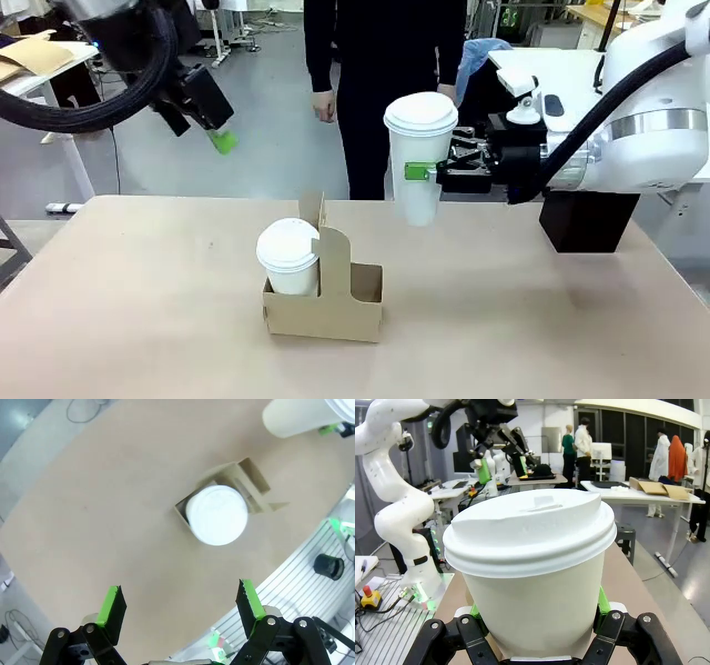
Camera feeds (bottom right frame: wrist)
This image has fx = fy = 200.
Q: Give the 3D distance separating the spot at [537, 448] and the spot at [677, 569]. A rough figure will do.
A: approximately 5.2 m
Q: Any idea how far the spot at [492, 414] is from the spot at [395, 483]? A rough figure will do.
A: approximately 0.5 m
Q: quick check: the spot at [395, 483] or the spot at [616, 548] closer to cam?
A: the spot at [395, 483]
